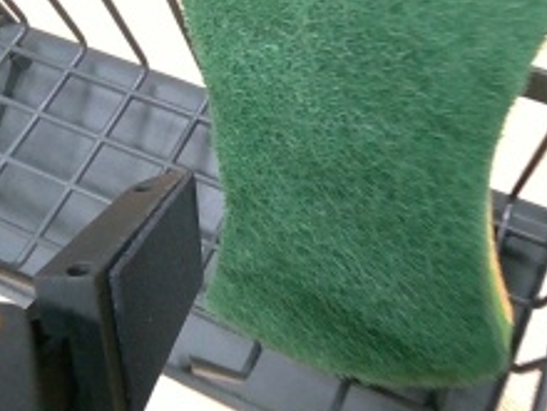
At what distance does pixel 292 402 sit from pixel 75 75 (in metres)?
0.140

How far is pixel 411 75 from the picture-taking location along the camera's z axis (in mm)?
100

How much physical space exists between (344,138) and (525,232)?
0.105 meters

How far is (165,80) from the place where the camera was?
21.1 cm

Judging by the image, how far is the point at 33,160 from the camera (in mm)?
216

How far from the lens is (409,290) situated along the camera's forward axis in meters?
0.117

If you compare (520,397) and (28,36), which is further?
(28,36)

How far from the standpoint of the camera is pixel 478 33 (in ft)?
0.310

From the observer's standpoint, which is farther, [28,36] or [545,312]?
[28,36]

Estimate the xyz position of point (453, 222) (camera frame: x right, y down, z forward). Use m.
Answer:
(0.037, 0.004, 0.108)

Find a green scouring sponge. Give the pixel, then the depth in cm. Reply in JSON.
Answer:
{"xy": [366, 138], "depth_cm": 10.7}

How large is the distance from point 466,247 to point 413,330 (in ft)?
0.079

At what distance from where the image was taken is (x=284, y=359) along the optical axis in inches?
7.19

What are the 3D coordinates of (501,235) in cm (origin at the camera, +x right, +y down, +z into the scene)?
(8.0, 1.1, 18.1)

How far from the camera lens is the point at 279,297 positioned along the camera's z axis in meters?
0.132

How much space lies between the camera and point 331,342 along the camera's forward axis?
0.130 metres

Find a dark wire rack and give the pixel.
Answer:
[6,138]

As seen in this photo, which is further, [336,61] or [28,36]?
[28,36]
